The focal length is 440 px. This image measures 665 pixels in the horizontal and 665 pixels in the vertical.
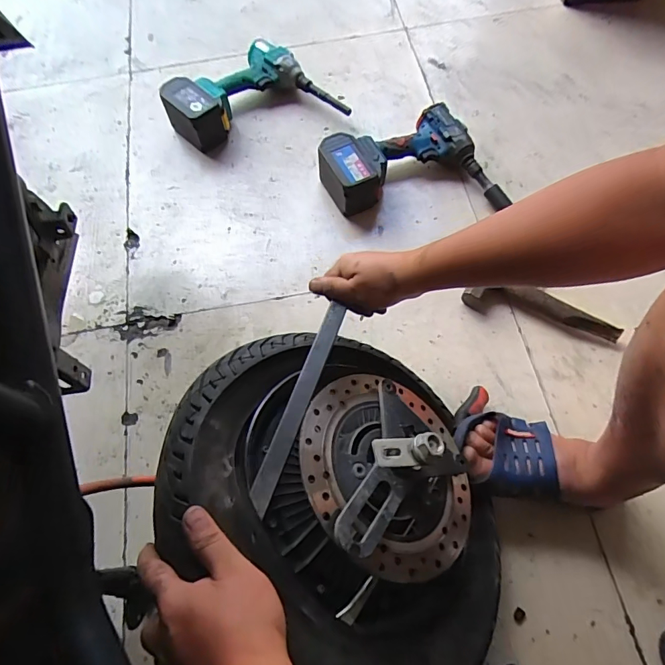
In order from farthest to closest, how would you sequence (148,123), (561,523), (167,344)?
1. (148,123)
2. (167,344)
3. (561,523)

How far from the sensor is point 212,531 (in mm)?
316

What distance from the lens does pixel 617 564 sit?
53.5 centimetres

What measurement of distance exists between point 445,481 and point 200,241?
54.2cm

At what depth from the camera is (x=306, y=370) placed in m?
0.43

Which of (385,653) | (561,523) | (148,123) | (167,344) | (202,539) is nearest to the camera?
(202,539)

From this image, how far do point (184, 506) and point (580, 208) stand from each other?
397 mm

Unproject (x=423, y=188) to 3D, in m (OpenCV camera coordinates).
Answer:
(0.158, -0.252, 0.762)

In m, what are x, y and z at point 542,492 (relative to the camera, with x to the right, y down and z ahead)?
(0.239, 0.182, 0.497)

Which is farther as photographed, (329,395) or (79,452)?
(79,452)

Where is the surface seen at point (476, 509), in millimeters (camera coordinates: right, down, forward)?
(163, 199, 493)

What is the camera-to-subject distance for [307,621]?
1.067ft

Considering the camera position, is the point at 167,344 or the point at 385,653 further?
the point at 167,344

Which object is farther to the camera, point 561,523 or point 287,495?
point 561,523

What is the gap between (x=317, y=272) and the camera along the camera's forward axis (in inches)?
28.02

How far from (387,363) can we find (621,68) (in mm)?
806

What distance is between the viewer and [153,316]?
27.21 inches

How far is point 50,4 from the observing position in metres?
0.96

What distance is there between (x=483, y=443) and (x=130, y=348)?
52.1 centimetres

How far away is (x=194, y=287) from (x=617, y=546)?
2.257ft

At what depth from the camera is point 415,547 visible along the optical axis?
1.266 feet

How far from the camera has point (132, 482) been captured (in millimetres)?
395

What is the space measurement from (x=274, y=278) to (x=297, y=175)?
0.682 ft
